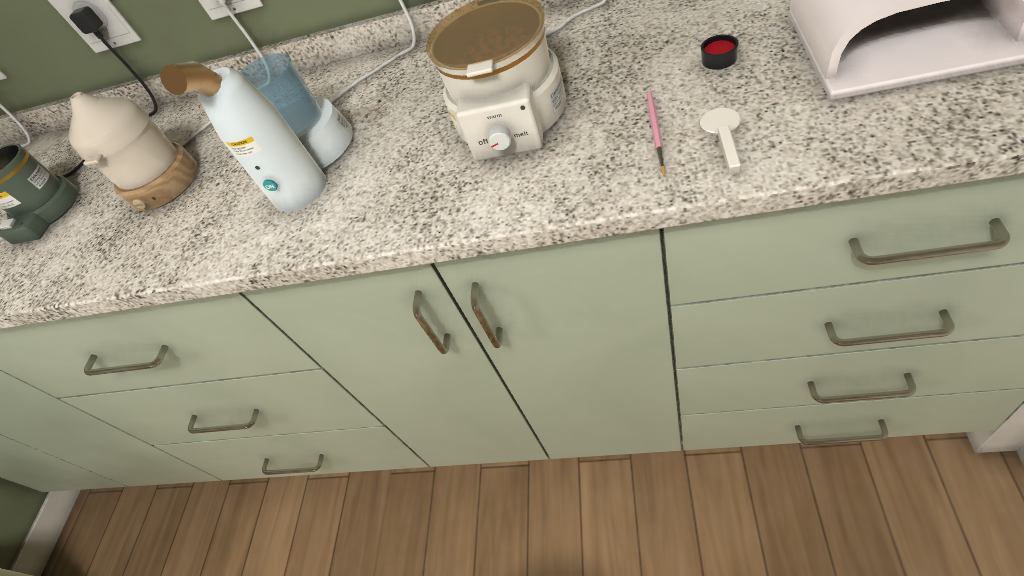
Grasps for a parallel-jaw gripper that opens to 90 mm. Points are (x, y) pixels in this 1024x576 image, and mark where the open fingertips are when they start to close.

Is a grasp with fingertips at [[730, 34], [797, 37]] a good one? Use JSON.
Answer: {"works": false, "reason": "misses"}

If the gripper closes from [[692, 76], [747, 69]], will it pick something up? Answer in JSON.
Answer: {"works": false, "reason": "misses"}

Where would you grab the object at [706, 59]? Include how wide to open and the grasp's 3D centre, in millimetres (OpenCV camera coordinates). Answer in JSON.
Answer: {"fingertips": [[693, 59], [746, 53]], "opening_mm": 63, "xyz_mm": [258, -288, 717]}

